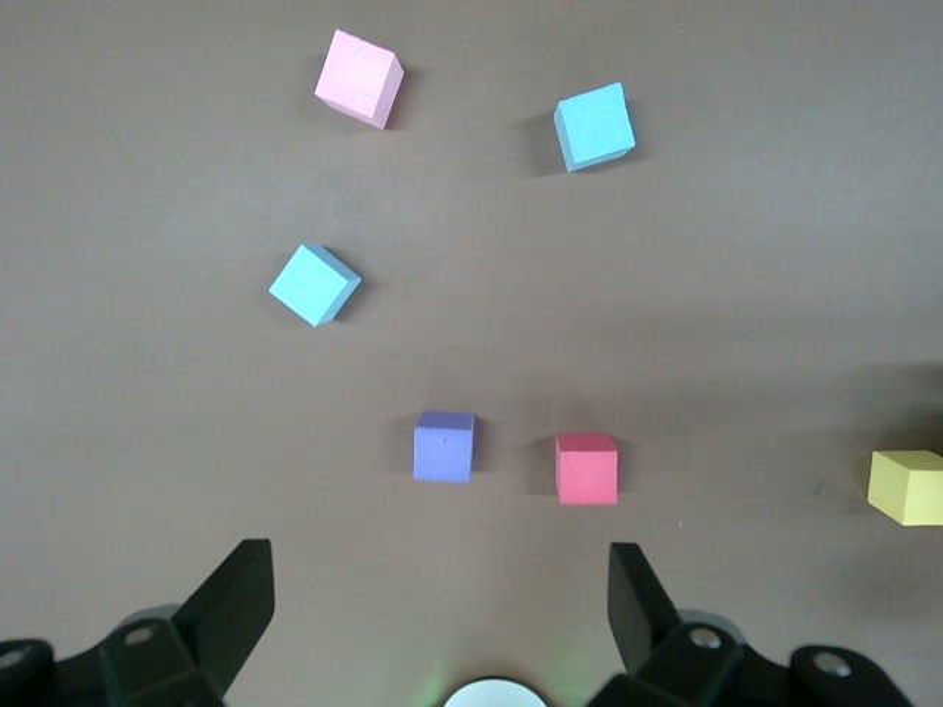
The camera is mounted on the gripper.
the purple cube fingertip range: 44 cm
